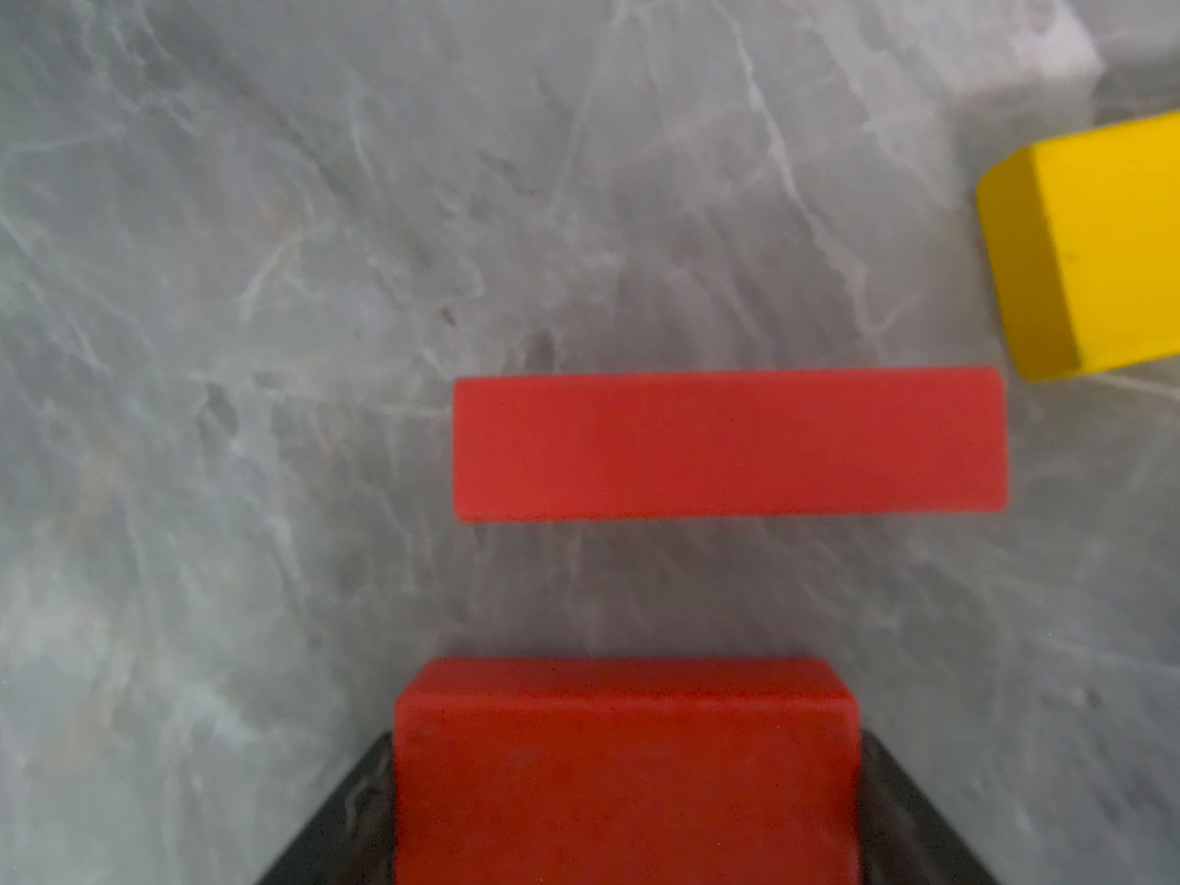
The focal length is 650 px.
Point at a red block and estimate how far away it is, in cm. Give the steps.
Position in the image: (625, 801)
Opposite edges: (397, 800), (856, 800)
Apparent span = 856 - 397 = 459 px
Physical span ≈ 5.8 cm
Distance from the camera = focal length · physical span / apparent span = 650 · 5.8 / 459 = 8.2 cm
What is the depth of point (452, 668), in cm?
9.4
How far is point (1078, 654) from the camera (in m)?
0.098
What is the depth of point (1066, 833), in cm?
9.7
